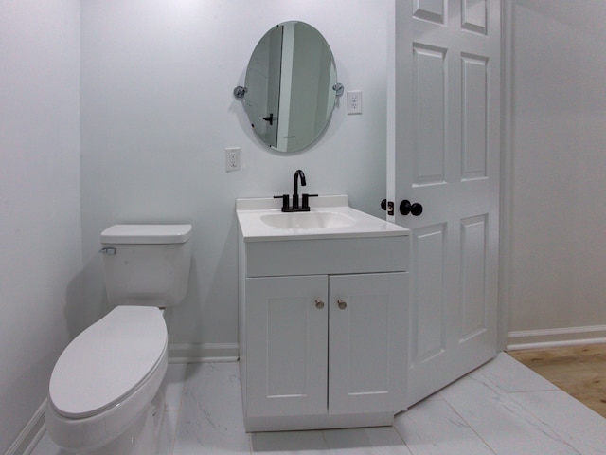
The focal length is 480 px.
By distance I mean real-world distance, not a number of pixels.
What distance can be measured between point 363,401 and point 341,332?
0.28 m

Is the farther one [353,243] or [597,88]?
[597,88]

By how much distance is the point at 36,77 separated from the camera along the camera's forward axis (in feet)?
6.01

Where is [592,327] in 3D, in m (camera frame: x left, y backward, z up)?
(-1.57, -2.63, -0.54)

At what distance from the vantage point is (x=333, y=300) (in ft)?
5.65

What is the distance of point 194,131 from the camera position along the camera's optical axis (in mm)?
2352

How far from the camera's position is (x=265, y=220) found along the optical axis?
86.3 inches

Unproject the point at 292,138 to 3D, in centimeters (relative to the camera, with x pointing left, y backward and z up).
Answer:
(5, -240, 44)

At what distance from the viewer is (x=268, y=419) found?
1.83 meters

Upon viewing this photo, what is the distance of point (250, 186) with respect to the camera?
241 centimetres

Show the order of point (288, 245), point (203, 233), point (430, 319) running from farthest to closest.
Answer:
point (203, 233) > point (430, 319) > point (288, 245)

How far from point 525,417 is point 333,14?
1.99 m

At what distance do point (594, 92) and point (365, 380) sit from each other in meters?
1.94

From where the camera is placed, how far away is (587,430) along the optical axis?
180 centimetres

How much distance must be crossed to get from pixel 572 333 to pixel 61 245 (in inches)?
103

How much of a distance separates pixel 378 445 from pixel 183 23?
2025 mm

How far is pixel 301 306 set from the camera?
171 cm

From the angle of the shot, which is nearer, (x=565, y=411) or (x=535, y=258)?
(x=565, y=411)

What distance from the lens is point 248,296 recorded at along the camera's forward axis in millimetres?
1679

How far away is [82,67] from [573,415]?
2597 mm

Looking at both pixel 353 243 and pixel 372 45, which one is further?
pixel 372 45

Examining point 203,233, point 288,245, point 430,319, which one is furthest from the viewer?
point 203,233

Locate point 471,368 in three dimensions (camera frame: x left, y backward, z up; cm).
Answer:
(-80, -229, -67)
